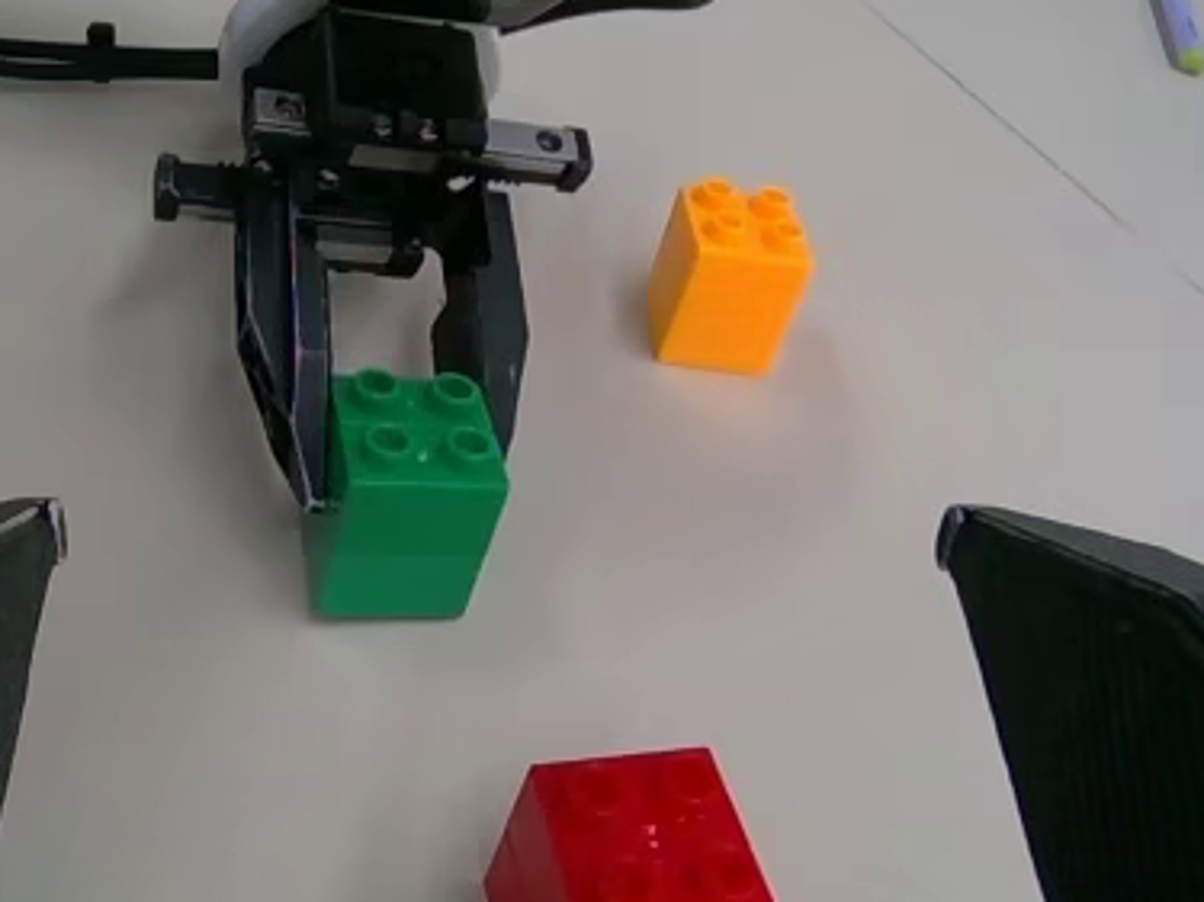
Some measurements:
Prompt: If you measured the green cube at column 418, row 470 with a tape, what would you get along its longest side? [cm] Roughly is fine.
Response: 5 cm

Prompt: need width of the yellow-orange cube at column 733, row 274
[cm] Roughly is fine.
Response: 4 cm

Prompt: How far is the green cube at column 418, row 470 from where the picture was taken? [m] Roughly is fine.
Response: 0.24 m

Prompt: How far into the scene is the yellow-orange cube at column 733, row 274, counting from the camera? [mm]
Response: 315 mm

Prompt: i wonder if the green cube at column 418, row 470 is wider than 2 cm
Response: Yes

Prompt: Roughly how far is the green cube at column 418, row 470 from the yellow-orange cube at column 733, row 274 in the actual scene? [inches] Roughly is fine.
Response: 5 in

